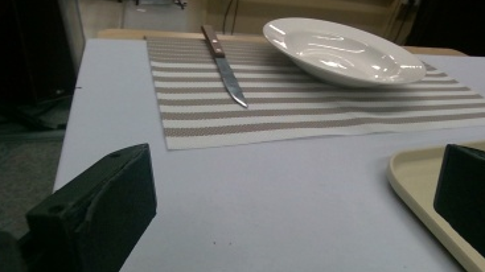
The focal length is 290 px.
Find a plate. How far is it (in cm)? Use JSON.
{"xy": [342, 54], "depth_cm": 42.2}
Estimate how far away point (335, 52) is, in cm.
42.4
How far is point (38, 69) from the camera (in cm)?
115.8
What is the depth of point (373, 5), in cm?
174.1
